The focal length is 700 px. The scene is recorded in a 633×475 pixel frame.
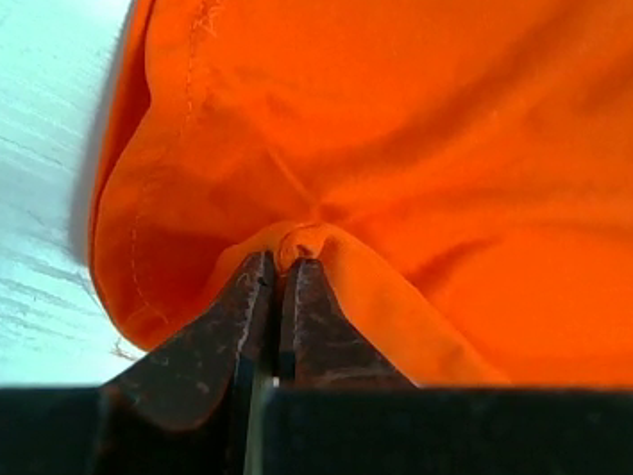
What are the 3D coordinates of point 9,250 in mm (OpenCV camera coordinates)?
(-76, 3, 173)

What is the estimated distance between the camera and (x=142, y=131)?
17.7cm

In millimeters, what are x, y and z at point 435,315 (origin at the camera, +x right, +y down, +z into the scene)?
(39, 25, 234)

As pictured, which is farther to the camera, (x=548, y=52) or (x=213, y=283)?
(x=548, y=52)

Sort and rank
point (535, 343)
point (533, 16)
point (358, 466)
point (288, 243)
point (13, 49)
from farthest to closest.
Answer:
point (535, 343), point (533, 16), point (288, 243), point (13, 49), point (358, 466)

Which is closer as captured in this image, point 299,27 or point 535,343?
point 299,27

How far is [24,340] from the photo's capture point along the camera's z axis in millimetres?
183

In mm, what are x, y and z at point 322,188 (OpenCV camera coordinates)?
(2, -15, 210)

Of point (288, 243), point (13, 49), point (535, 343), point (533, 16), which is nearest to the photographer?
point (13, 49)

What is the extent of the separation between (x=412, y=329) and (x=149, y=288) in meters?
0.084

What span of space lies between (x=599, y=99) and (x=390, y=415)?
25.2 cm

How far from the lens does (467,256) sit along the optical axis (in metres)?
0.251

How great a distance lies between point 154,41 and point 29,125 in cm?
3.6

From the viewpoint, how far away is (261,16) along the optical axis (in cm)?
18.4

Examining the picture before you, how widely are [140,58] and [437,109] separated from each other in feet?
0.320

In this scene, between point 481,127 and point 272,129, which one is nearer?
point 272,129

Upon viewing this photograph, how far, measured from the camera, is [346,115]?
0.207m

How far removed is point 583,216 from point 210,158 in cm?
15.6

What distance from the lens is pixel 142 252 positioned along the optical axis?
191 millimetres

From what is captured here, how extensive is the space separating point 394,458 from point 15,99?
0.505 feet

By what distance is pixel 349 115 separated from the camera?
0.208 metres

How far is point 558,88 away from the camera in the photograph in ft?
0.810

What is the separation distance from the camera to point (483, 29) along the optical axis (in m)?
0.223
